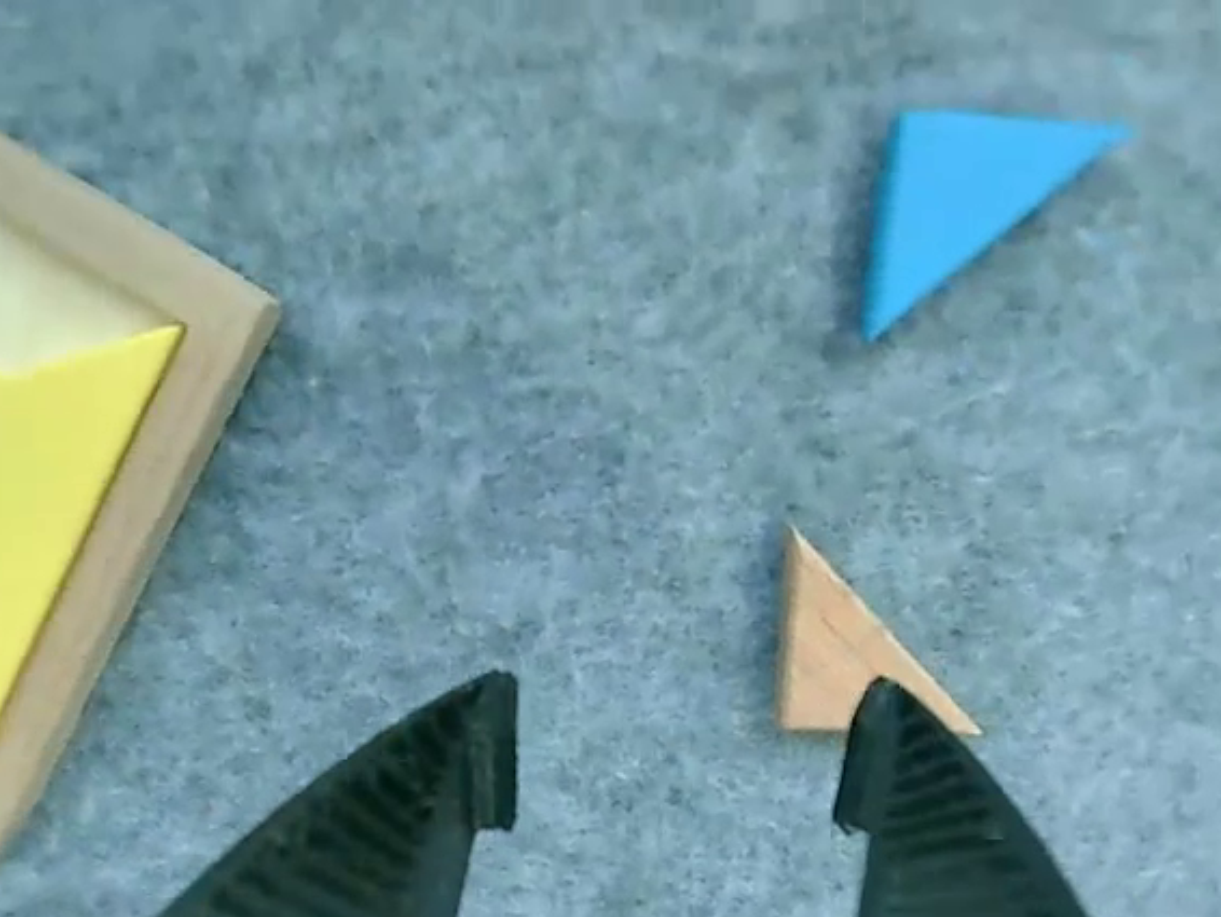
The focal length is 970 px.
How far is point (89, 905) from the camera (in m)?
0.19
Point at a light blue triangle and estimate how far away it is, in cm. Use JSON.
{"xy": [965, 195], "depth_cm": 15.0}
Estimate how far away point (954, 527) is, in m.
0.17
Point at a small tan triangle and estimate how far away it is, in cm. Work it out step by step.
Location: (835, 648)
Edge pixels: (782, 726), (887, 627)
Span in the image = √((887 − 782)² + (726 − 627)²) = 144 px
True span ≈ 2.5 cm
Distance = focal length × true span ÷ span in the image = 970 × 2.5 ÷ 144 = 16.8 cm
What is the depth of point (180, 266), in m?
0.16
